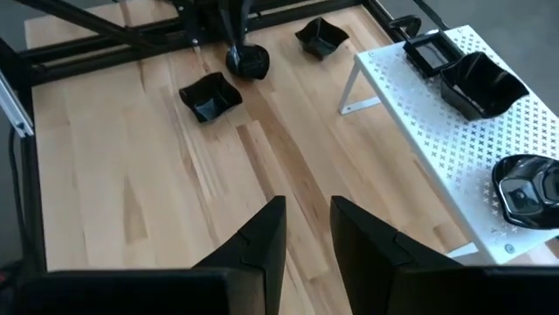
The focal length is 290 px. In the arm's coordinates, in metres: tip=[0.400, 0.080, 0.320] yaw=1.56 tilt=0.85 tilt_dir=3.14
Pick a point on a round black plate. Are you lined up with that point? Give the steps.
Round black plate: at (524, 192)
Where the gripper would land if lowered vertically: (294, 283)
Error right in the image ≈ 0.250 m
Error up in the image ≈ 0.079 m
Image right, in the arm's axes = (cos(yaw), sin(yaw)) = (cos(1.56), sin(1.56)) = (0.011, 1.000)
Image up, in the arm's axes = (-sin(yaw), cos(yaw)) = (-1.000, 0.011)
Move = error right * image right + error up * image up = 0.250 * (0.011, 1.000) + 0.079 * (-1.000, 0.011) = (-0.076, 0.251) m
Target = tip + move = (0.400, 0.080) + (-0.076, 0.251) = (0.324, 0.331) m
Length of the move = sqrt((-0.076)^2 + 0.251^2) = 0.262 m
Lined up (within 0.02 m)? 0.262 >= 0.02, so no
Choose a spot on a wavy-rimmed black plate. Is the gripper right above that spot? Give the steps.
Wavy-rimmed black plate: at (210, 96)
Where the gripper would land if lowered vertically: (294, 283)
Error right in the image ≈ -0.147 m
Error up in the image ≈ 0.302 m
Image right, in the arm's axes = (cos(yaw), sin(yaw)) = (cos(1.56), sin(1.56)) = (0.011, 1.000)
Image up, in the arm's axes = (-sin(yaw), cos(yaw)) = (-1.000, 0.011)
Move = error right * image right + error up * image up = -0.147 * (0.011, 1.000) + 0.302 * (-1.000, 0.011) = (-0.304, -0.144) m
Target = tip + move = (0.400, 0.080) + (-0.304, -0.144) = (0.096, -0.064) m
Length of the move = sqrt((-0.304)^2 + (-0.144)^2) = 0.336 m
Lined up (within 0.02 m)? 0.336 >= 0.02, so no
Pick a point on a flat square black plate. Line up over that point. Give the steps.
Flat square black plate: at (430, 51)
Where the gripper would land if lowered vertically: (294, 283)
Error right in the image ≈ 0.193 m
Error up in the image ≈ 0.289 m
Image right, in the arm's axes = (cos(yaw), sin(yaw)) = (cos(1.56), sin(1.56)) = (0.011, 1.000)
Image up, in the arm's axes = (-sin(yaw), cos(yaw)) = (-1.000, 0.011)
Move = error right * image right + error up * image up = 0.193 * (0.011, 1.000) + 0.289 * (-1.000, 0.011) = (-0.287, 0.196) m
Target = tip + move = (0.400, 0.080) + (-0.287, 0.196) = (0.113, 0.276) m
Length of the move = sqrt((-0.287)^2 + 0.196^2) = 0.348 m
Lined up to begin with (within 0.02 m)? 0.348 >= 0.02, so no
